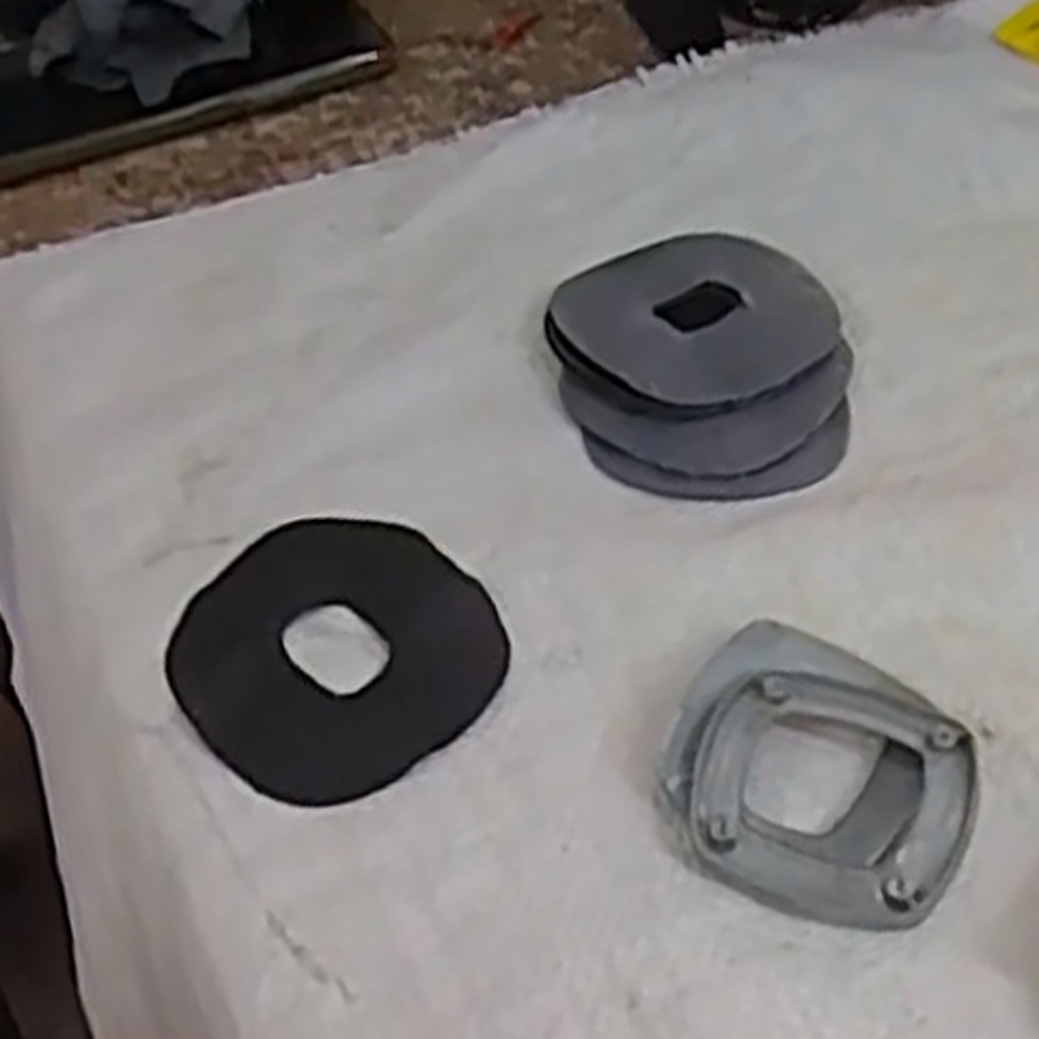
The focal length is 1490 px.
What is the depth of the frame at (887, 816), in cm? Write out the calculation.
Endpoints: (680, 706), (966, 851)
Physical span ≈ 7.4 cm
Apparent span = √((966 − 680)² + (851 − 706)²) = 321 px
Distance = focal length × physical span / apparent span = 1490 × 7.4 / 321 = 34.3 cm
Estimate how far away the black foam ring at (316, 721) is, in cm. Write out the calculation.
Endpoints: (225, 766), (447, 555)
Physical span ≈ 7.7 cm
Apparent span = √((447 − 225)² + (766 − 555)²) = 306 px
Distance = focal length × physical span / apparent span = 1490 × 7.7 / 306 = 37.5 cm
